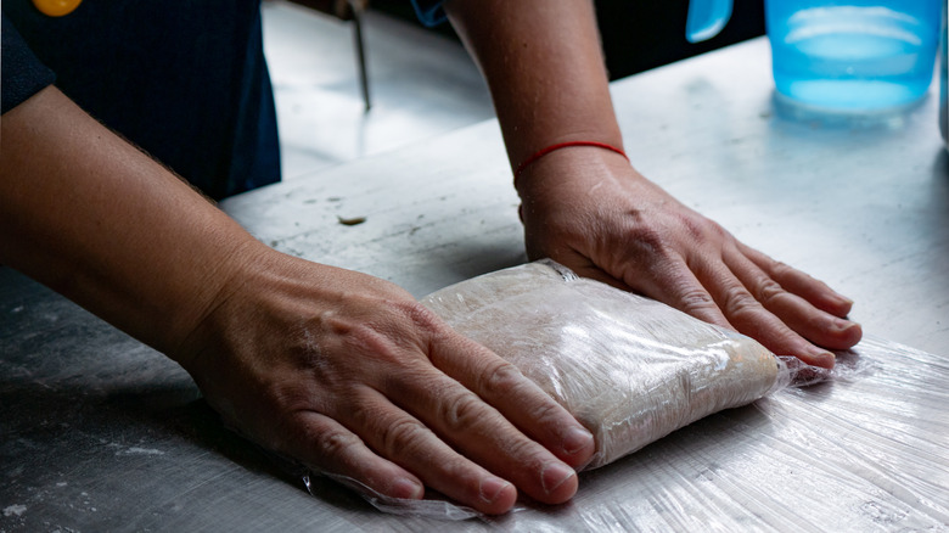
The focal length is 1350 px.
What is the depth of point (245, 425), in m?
0.558
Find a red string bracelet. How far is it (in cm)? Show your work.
Location: (563, 146)
Endpoints: (517, 166), (625, 152)
Span in the image = √((625 - 517)² + (166 - 152)²) = 109 px
Actual span ≈ 5.7 cm
Distance = focal length · actual span / span in the image = 1350 · 5.7 / 109 = 70.6 cm
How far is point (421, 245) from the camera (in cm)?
72.6
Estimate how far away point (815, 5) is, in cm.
85.2
